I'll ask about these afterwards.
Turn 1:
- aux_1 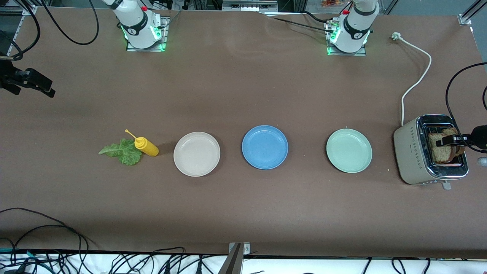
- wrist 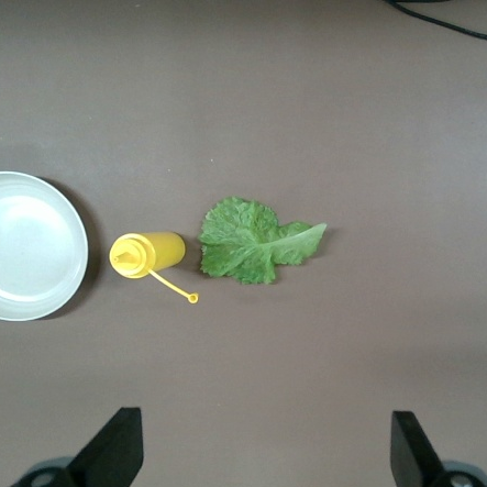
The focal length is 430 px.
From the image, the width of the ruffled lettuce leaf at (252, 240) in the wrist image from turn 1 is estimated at fourteen centimetres.
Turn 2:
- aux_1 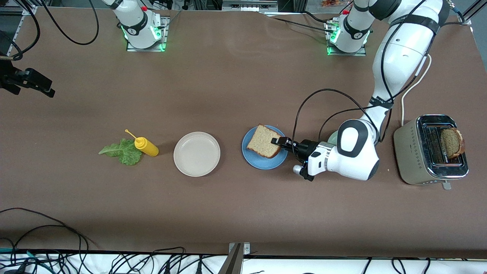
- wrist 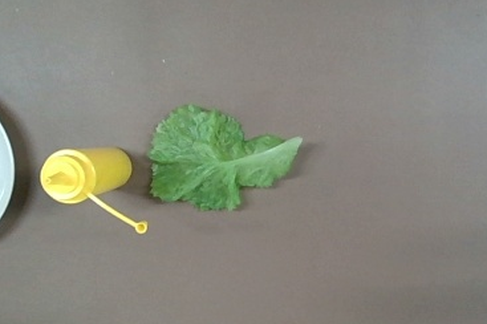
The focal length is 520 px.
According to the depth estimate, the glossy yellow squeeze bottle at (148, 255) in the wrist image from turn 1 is forty-four centimetres from the camera.
